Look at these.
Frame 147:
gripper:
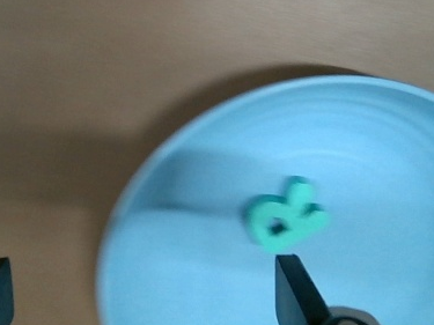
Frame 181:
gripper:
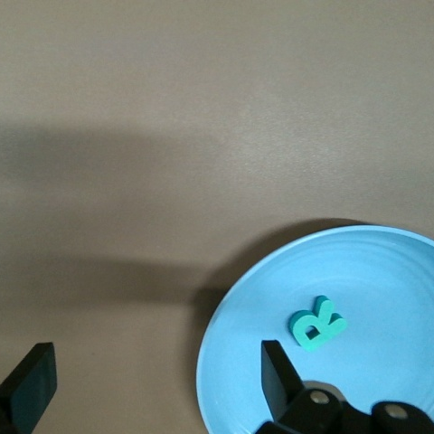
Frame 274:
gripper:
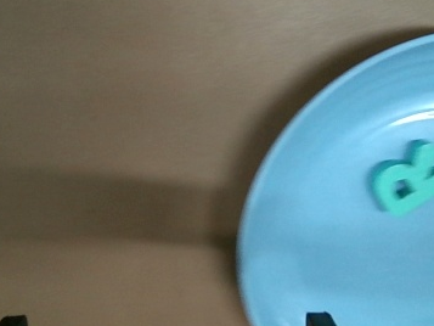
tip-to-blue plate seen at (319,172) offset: 2.7 inches right, 1.6 inches up and 2.5 inches forward
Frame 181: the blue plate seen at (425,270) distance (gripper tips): 7.2 inches
